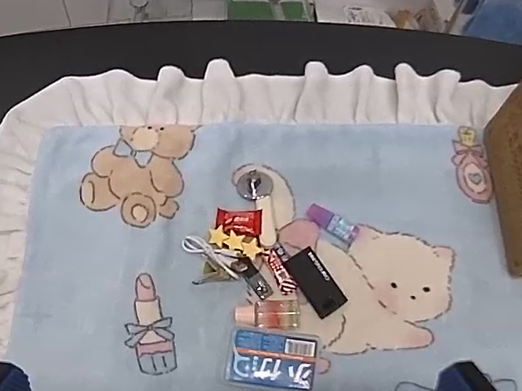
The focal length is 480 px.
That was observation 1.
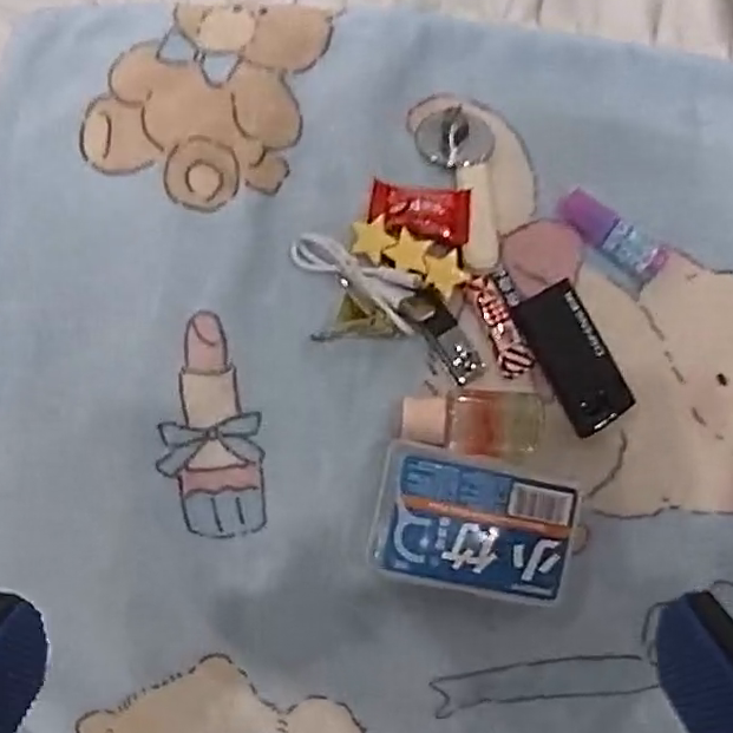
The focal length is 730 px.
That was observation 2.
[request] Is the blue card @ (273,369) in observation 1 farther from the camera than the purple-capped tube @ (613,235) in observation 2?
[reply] yes
